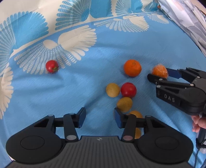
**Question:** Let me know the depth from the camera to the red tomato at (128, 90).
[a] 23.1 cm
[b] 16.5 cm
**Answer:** [b]

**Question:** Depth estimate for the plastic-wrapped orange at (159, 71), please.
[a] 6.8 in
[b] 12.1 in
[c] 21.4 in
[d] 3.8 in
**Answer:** [a]

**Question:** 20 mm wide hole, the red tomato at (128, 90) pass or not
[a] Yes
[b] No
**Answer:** [b]

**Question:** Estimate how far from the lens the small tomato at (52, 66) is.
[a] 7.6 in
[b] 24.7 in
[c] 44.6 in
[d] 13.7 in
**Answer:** [a]

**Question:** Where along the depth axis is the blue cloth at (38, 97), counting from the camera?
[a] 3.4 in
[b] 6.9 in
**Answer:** [b]

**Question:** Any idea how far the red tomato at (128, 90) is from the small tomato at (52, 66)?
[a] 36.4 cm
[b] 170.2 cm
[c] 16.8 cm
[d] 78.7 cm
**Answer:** [c]

